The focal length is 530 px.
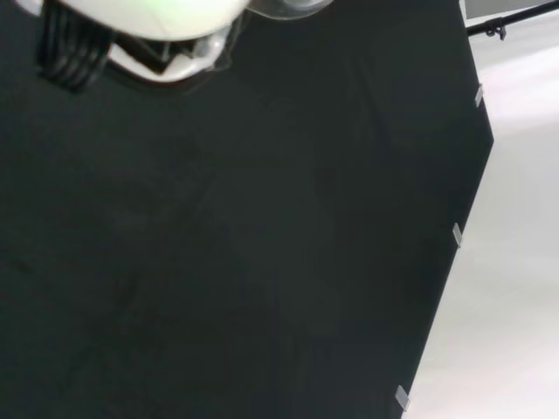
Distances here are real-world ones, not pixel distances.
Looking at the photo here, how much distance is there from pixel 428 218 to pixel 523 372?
9.56 inches

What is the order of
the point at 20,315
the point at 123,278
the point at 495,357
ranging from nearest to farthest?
1. the point at 20,315
2. the point at 123,278
3. the point at 495,357

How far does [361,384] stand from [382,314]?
93mm

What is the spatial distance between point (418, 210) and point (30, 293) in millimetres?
573

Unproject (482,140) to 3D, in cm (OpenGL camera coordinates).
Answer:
(36.7, 12.8, -98.5)

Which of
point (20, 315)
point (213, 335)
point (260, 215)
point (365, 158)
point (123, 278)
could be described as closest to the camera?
point (20, 315)

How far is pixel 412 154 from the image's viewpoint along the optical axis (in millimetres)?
750

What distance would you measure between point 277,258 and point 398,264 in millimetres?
270

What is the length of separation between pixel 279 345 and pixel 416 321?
1.067 feet

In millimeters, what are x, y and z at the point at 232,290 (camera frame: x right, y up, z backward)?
(-43, -70, -467)

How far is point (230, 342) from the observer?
0.466m

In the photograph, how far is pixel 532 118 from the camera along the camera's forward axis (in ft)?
3.347

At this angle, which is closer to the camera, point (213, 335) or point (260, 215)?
point (213, 335)

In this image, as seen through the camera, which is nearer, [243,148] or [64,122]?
[64,122]

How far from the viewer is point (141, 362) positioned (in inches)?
15.45

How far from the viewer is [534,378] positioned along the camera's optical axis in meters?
0.699

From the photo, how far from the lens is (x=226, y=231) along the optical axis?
45.8cm

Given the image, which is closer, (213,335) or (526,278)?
(213,335)

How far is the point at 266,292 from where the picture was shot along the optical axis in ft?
1.654

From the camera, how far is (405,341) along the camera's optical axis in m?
0.752

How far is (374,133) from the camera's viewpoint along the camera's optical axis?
2.168ft

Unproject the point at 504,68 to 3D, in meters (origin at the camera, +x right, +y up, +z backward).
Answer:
(0.470, 0.301, -1.140)

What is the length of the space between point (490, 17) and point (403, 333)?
760 mm
